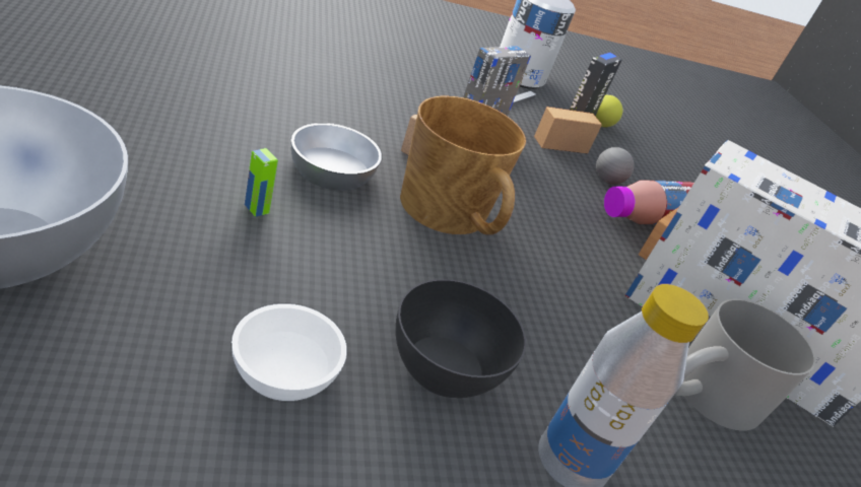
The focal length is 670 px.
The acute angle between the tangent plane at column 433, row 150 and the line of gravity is 4°.
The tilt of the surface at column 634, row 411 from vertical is 0°.
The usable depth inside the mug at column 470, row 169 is 8.1 cm.
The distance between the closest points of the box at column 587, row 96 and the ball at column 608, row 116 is 1.1 cm.
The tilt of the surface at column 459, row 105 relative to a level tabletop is 86°.
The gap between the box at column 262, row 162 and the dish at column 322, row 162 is 5.1 cm.
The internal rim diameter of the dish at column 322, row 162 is 7.6 cm.
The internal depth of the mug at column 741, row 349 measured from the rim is 6.1 cm.
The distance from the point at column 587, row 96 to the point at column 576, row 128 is 5.1 cm.
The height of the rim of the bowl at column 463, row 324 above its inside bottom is 3.9 cm.
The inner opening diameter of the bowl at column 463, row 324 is 8.2 cm.
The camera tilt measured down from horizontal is 36°.
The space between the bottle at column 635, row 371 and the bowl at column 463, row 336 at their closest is 3.4 cm.
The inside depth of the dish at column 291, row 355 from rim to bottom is 1.7 cm.
